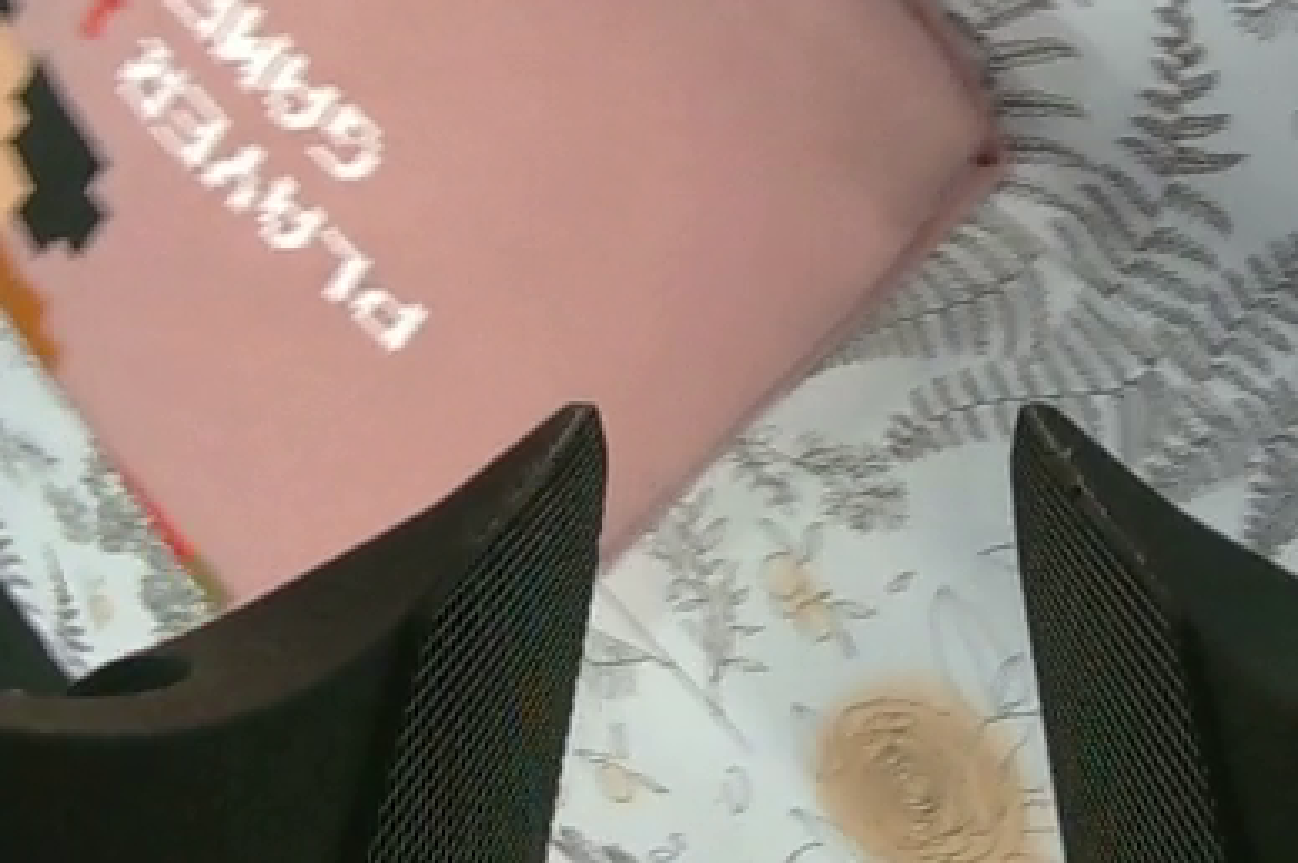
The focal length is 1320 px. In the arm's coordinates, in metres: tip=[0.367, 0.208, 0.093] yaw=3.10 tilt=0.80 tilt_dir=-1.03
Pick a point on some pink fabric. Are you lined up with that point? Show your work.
Pink fabric: at (650, 115)
Spot straight below the gripper: (1040, 287)
Error right in the image ≈ -0.059 m
Error up in the image ≈ 0.027 m
Image right, in the arm's axes = (cos(yaw), sin(yaw)) = (cos(3.10), sin(3.10)) = (-0.999, 0.042)
Image up, in the arm's axes = (-sin(yaw), cos(yaw)) = (-0.042, -0.999)
Move = error right × image right + error up × image up = -0.059 × (-0.999, 0.042) + 0.027 × (-0.042, -0.999) = (0.058, -0.029) m
Target = tip + move = (0.367, 0.208) + (0.058, -0.029) = (0.425, 0.179) m
Length of the move = √(0.058² + (-0.029)²) = 0.065 m
Lined up (within 0.02 m)? 0.065 ≥ 0.02, so no
